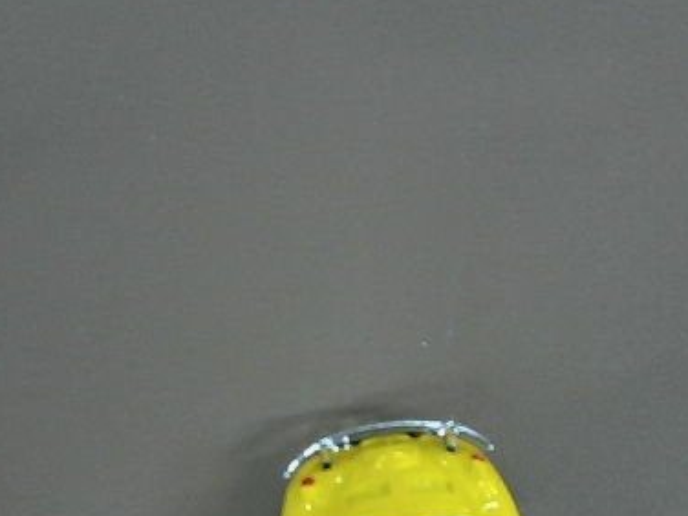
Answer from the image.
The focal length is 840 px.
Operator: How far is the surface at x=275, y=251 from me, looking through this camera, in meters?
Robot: 0.190 meters
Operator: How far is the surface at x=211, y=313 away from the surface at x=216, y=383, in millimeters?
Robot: 15 millimeters
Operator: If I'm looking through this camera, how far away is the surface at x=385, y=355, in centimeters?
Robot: 18.4 centimeters
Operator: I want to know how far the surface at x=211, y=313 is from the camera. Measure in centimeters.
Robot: 18.6 centimeters
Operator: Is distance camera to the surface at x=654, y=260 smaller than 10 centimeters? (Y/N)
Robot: N
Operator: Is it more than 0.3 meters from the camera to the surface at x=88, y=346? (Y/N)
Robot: N
